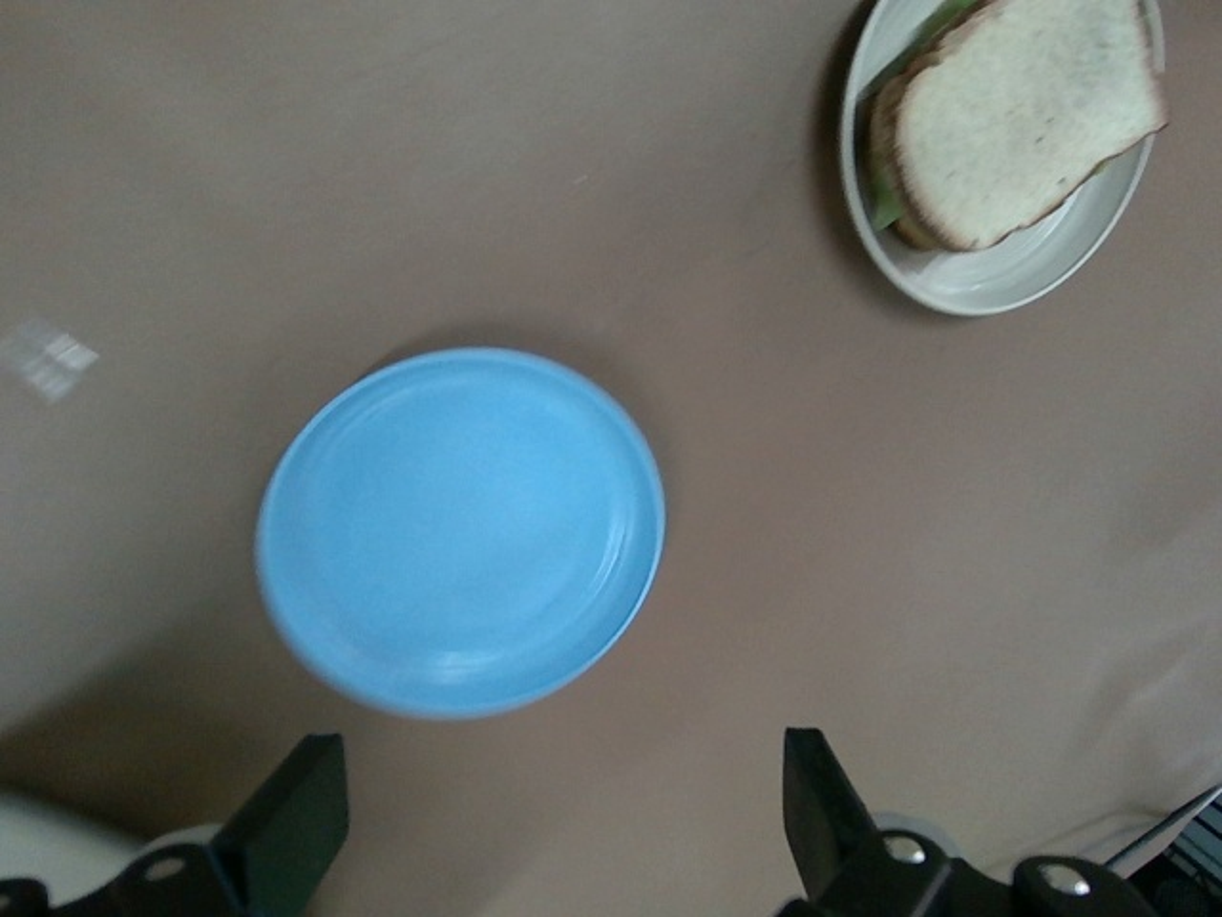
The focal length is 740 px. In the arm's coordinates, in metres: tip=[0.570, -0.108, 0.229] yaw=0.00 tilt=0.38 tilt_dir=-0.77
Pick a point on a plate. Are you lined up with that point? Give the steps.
Plate: at (464, 514)
Going straight down, the gripper lands at: (470, 444)
Gap right in the image ≈ -0.006 m
Gap up in the image ≈ -0.038 m
Image right, in the arm's axes = (cos(yaw), sin(yaw)) = (cos(0.00), sin(0.00)) = (1.000, 0.000)
Image up, in the arm's axes = (-sin(yaw), cos(yaw)) = (0.000, 1.000)
Move = gap right · image right + gap up · image up = -0.006 · (1.000, 0.000) + (-0.038) · (0.000, 1.000) = (-0.006, -0.038) m
Target = tip + move = (0.570, -0.108) + (-0.006, -0.038) = (0.564, -0.146) m
Distance to move = √((-0.006)² + (-0.038)²) = 0.038 m
Lined up (within 0.02 m)? 0.038 ≥ 0.02, so no
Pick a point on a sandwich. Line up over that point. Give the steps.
Sandwich: at (1012, 100)
Going straight down, the gripper lands at: (470, 444)
Gap right in the image ≈ 0.267 m
Gap up in the image ≈ 0.157 m
Image right, in the arm's axes = (cos(yaw), sin(yaw)) = (cos(0.00), sin(0.00)) = (1.000, 0.000)
Image up, in the arm's axes = (-sin(yaw), cos(yaw)) = (0.000, 1.000)
Move = gap right · image right + gap up · image up = 0.267 · (1.000, 0.000) + 0.157 · (0.000, 1.000) = (0.267, 0.157) m
Target = tip + move = (0.570, -0.108) + (0.267, 0.157) = (0.837, 0.049) m
Distance to move = √(0.267² + 0.157²) = 0.310 m
Lined up before the move (within 0.02 m)? 0.310 ≥ 0.02, so no
